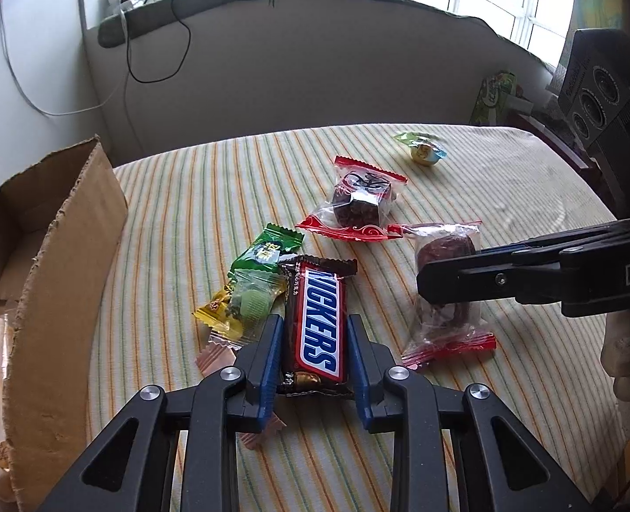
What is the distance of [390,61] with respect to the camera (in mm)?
527

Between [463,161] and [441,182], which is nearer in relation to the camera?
[441,182]

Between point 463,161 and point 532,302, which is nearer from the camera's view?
point 532,302

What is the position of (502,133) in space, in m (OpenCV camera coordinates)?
(0.271, -0.176, 0.293)

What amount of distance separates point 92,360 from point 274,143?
0.717 feet

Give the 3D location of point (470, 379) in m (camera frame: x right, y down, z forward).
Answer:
(0.078, 0.062, 0.110)

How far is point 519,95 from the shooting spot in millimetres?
580

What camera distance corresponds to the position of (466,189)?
20.6 cm

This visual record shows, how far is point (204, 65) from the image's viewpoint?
1.402ft

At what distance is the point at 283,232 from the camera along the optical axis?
0.159 metres

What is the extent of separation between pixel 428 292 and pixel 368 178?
8.1 cm

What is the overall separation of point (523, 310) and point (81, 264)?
25.9cm

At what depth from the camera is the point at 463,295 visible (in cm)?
9.8

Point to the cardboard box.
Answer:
[69, 268]

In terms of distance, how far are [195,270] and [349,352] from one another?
95mm

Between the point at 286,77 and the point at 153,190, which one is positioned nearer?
the point at 153,190

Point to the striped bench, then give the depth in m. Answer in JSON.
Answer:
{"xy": [179, 233], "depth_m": 0.157}

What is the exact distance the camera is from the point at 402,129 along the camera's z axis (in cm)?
26.1

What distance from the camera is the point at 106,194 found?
13.1 cm

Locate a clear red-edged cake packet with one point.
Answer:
(451, 316)
